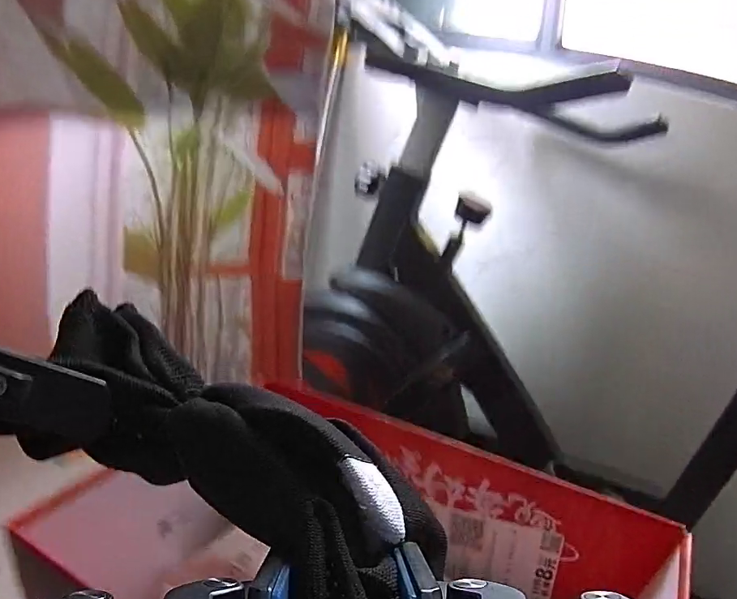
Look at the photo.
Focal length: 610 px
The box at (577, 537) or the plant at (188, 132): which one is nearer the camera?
the box
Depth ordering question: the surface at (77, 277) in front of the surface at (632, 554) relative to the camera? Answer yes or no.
no
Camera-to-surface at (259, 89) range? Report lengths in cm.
about 70.0 cm
